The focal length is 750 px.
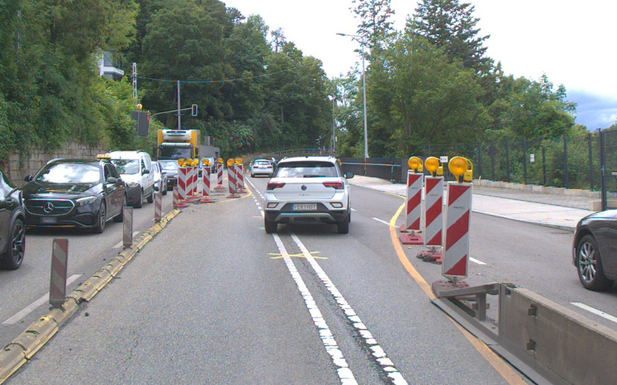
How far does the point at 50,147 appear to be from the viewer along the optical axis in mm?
27379

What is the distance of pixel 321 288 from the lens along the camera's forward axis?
9.16 meters

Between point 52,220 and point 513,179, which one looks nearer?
point 52,220

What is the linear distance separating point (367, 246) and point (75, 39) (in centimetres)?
2108

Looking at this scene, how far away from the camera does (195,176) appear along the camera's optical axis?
30.4 metres

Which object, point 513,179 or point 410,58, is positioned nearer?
point 513,179

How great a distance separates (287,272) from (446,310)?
313 centimetres

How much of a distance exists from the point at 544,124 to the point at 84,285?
33813mm

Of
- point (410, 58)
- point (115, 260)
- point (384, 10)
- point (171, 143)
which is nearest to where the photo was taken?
point (115, 260)

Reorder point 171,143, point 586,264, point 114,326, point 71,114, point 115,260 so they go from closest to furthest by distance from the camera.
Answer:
point 114,326, point 586,264, point 115,260, point 71,114, point 171,143

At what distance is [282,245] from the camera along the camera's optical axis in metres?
13.6

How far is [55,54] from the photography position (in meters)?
29.5

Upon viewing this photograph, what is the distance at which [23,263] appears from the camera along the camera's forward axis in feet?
33.8

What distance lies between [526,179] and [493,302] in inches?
1084

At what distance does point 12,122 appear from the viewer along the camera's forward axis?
77.9 ft

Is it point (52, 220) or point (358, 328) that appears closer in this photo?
point (358, 328)

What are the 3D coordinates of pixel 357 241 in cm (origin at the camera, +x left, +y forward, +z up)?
(-92, 1441, -88)

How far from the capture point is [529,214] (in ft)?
68.3

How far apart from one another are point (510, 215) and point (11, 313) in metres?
15.4

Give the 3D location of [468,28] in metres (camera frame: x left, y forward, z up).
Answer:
(-13.29, 62.90, 13.05)

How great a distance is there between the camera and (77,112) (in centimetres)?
3150

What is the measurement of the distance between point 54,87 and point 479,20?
1655 inches

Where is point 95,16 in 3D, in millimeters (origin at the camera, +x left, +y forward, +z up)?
(8959, 30897, 7050)
